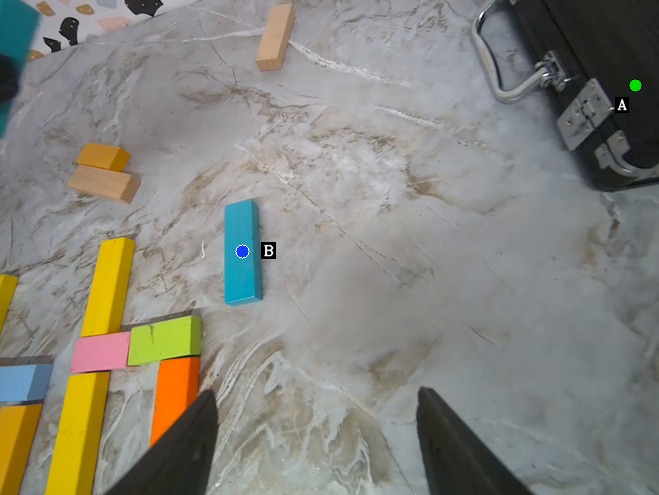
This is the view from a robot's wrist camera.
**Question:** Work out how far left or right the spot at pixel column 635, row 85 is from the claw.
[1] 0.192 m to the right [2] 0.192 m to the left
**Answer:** [1]

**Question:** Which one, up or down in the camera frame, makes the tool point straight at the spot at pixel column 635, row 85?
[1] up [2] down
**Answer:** [1]

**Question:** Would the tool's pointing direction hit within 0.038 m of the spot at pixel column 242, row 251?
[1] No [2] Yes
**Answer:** [1]

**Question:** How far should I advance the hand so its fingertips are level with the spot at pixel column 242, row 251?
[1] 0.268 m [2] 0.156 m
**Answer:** [2]

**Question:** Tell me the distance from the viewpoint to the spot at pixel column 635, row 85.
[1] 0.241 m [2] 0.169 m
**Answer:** [2]

